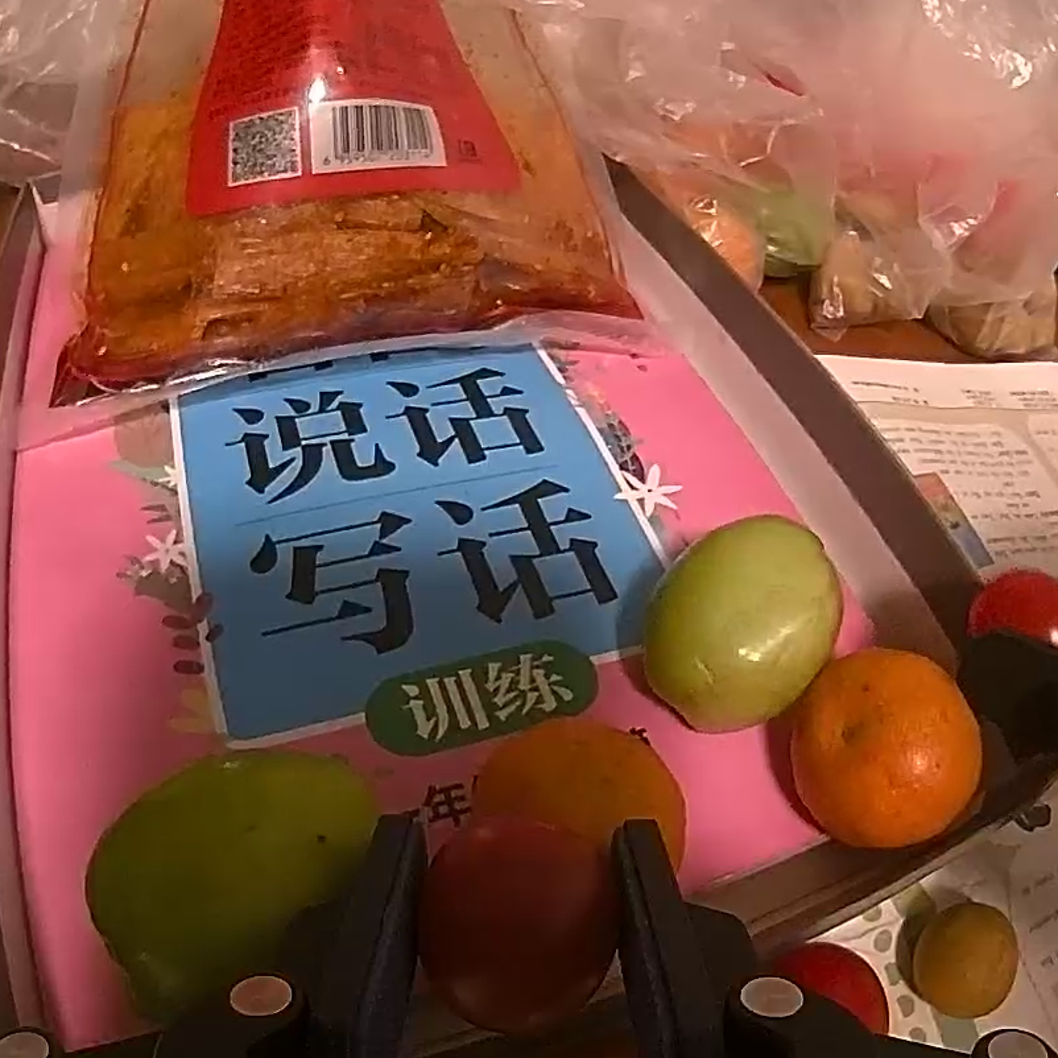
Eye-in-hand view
1. Where in the image can you see a green apple? It may not be in the frame, in which case answer "null".
(742, 620)
2. What's the depth to the snack bag at (333, 125)? A rough figure will do. Tell me briefly. It may not be in the frame, in which case answer "null".
About 18 centimeters.
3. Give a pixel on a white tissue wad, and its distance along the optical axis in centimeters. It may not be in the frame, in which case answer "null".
null
